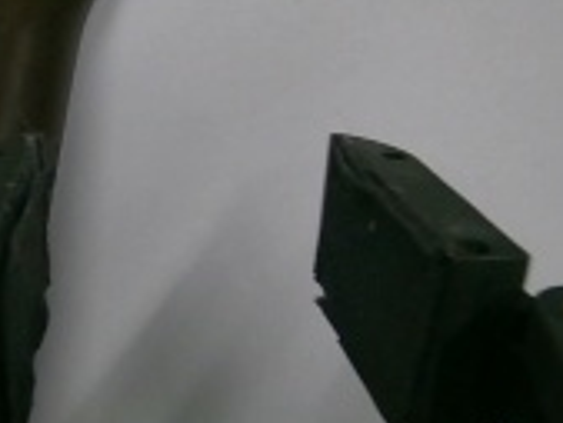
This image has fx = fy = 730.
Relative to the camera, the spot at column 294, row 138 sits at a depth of 15.3 centimetres.
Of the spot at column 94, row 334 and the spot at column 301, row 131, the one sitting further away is the spot at column 301, row 131.
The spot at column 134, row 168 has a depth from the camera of 14.3 centimetres.
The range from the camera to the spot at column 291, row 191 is 14.7 centimetres.
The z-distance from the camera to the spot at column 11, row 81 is 13.3 centimetres.
